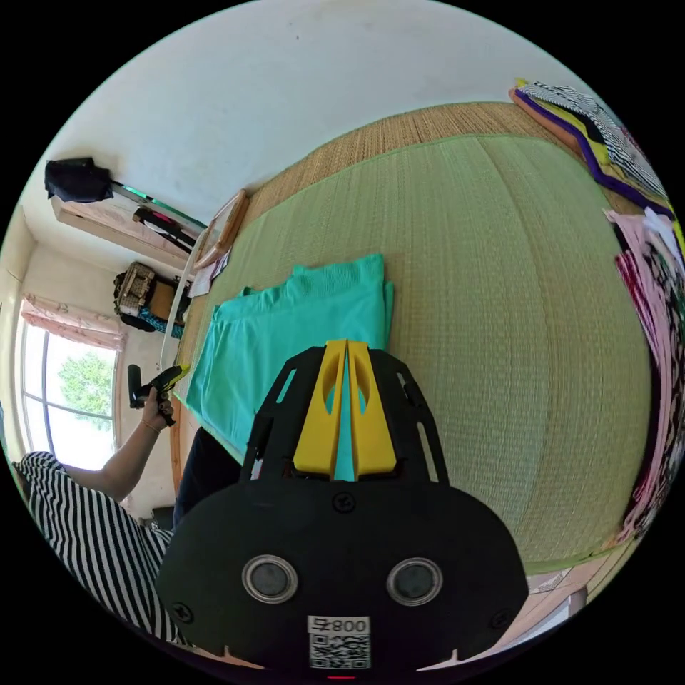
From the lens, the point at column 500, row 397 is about 21.3 cm away.
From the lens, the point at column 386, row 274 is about 34.7 cm away.
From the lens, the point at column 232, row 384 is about 52.1 cm away.
